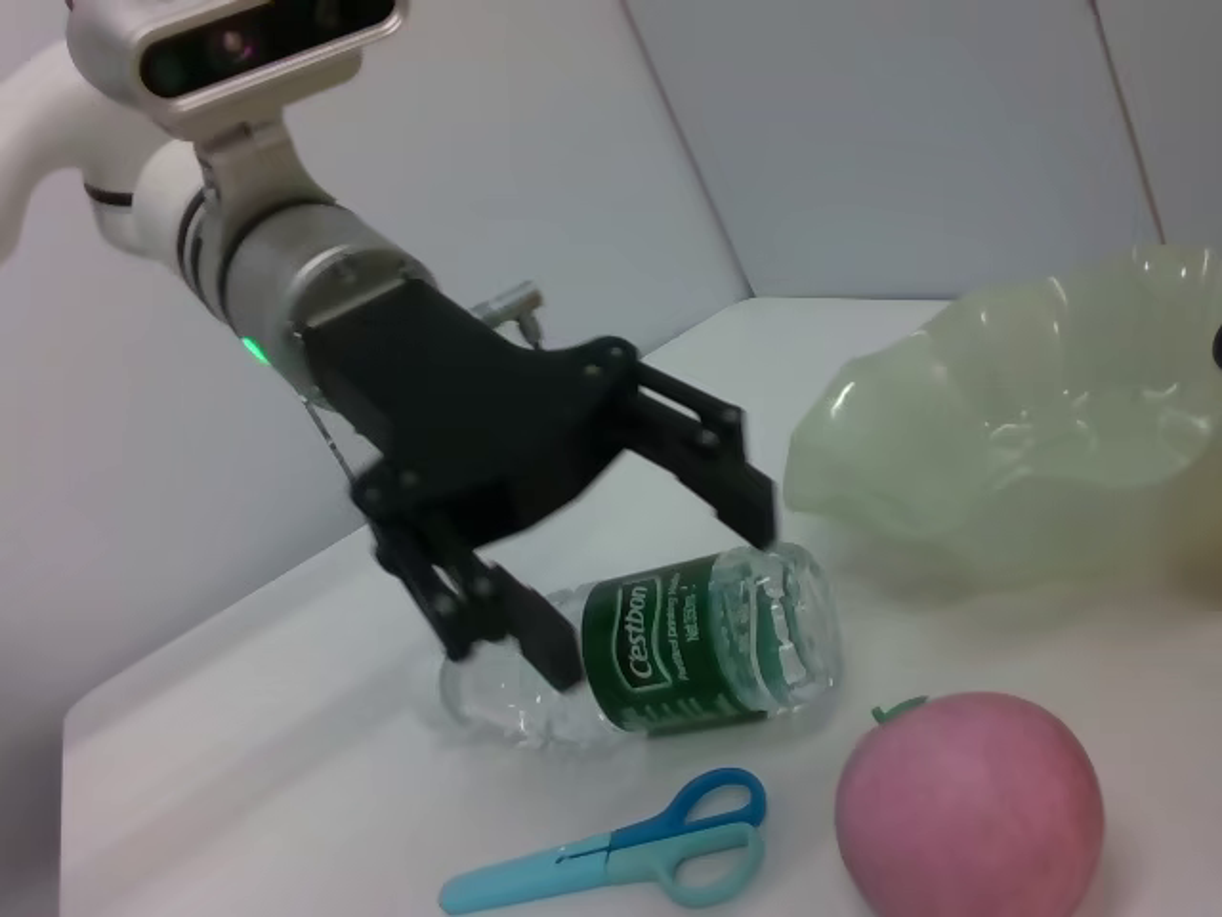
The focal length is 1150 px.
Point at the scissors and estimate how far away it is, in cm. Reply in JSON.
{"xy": [646, 851], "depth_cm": 38.1}
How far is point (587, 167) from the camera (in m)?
0.898
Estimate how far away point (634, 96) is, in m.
0.901
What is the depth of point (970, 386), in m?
0.542
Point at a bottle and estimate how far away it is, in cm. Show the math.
Location: (711, 640)
Edges: (624, 578), (651, 730)
Size in pixels = √((651 - 624)² + (730 - 578)²) = 154 px
Real size ≈ 5.7 cm
Depth = focal length · real size / size in pixels = 1150 · 5.7 / 154 = 42.6 cm
